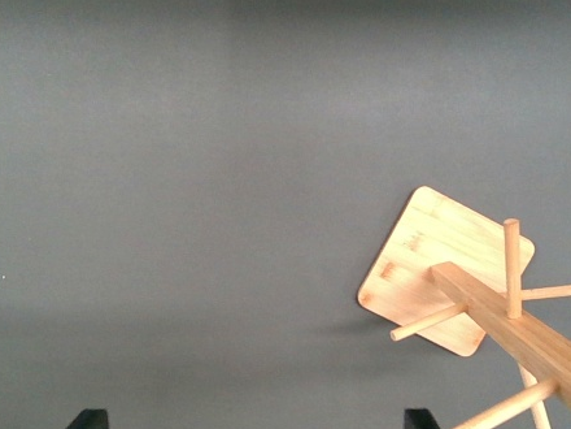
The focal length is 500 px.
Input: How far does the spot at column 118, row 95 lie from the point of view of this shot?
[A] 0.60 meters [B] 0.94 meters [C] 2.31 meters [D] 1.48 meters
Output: A
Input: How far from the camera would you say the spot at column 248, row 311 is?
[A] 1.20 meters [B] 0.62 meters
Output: B
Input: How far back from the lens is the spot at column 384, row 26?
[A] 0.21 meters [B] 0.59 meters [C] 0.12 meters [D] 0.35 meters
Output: B
